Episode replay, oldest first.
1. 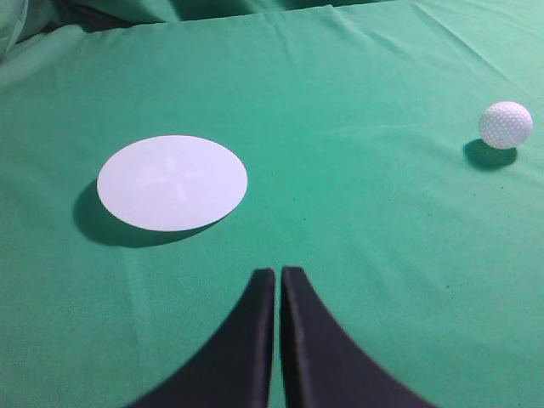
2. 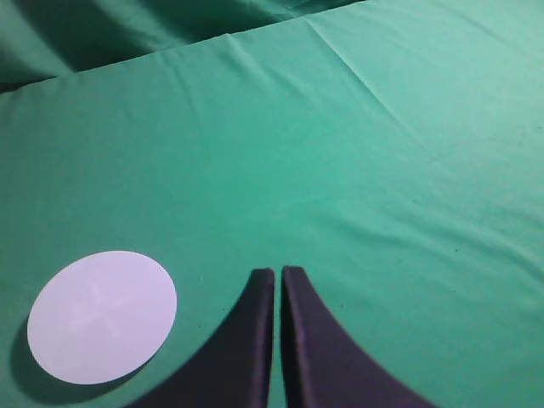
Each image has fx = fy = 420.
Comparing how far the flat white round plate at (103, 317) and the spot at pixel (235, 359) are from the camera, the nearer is the spot at pixel (235, 359).
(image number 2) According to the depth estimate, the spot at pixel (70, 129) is 0.53 m from the camera.
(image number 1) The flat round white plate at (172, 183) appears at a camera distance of 0.34 m.
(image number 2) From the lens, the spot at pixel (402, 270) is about 0.37 m away.
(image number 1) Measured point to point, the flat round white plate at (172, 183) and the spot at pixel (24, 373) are 0.16 m apart.
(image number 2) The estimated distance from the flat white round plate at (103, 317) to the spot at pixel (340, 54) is 0.46 m.
